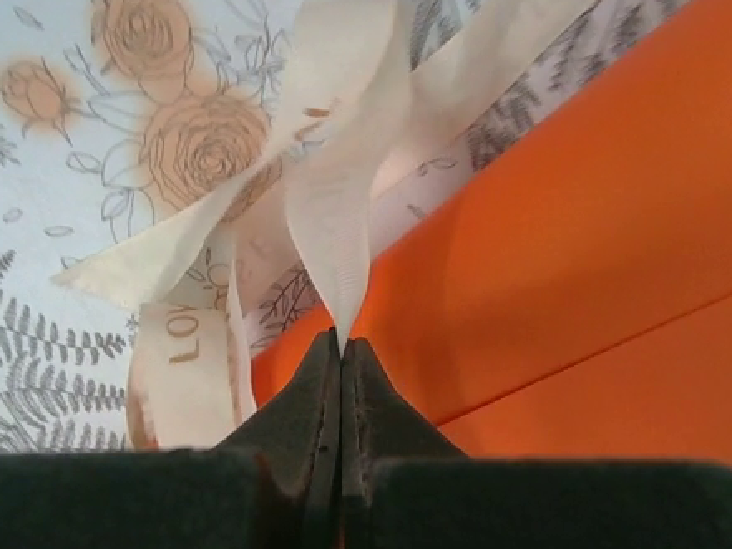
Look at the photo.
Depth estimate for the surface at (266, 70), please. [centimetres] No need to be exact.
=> approximately 20 centimetres
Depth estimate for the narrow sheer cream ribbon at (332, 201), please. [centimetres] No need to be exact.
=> approximately 16 centimetres
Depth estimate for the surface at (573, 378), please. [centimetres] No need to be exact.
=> approximately 16 centimetres
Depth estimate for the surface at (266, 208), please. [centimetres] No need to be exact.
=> approximately 21 centimetres
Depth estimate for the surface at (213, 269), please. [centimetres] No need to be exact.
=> approximately 21 centimetres
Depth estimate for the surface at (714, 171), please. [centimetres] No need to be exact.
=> approximately 14 centimetres
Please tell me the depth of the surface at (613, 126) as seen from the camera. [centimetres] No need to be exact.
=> approximately 15 centimetres
